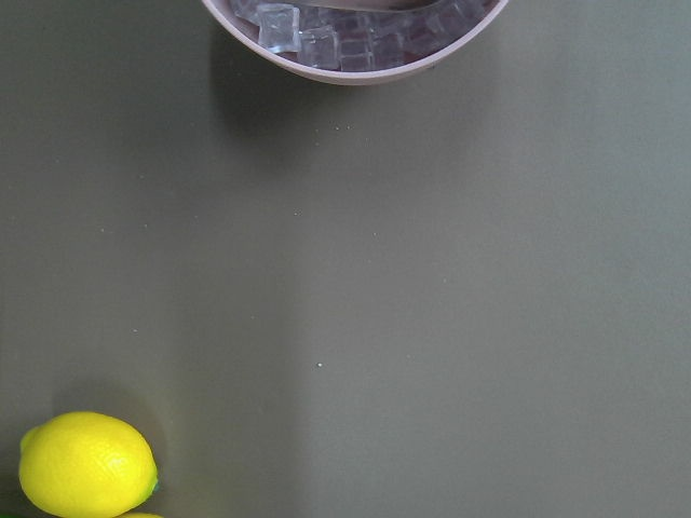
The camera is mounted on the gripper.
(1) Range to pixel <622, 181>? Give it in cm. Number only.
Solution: 35.4
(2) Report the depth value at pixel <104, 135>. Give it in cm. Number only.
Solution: 36.6
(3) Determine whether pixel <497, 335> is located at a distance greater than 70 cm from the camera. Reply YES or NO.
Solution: NO.
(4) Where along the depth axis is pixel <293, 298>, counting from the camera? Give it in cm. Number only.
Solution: 36.6
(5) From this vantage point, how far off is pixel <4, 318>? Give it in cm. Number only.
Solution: 37.4
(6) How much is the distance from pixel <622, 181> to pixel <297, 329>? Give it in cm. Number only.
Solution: 25.6
